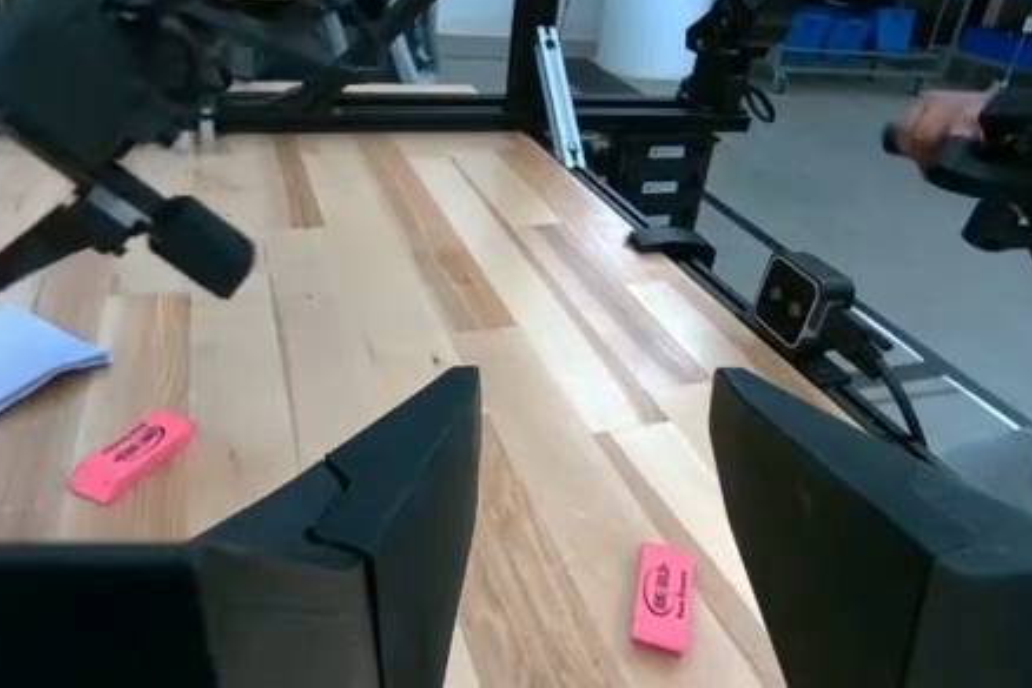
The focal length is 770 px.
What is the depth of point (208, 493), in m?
0.30
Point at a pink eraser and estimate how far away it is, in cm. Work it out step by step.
Position in the image: (133, 455)
Edge pixels: (81, 495), (182, 414)
Apparent size = √((182 - 81)² + (495 - 414)²) = 129 px
Actual size ≈ 4.9 cm
Depth = focal length · actual size / apparent size = 770 · 4.9 / 129 = 29.2 cm
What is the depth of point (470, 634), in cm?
25.6
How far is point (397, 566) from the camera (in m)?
0.06
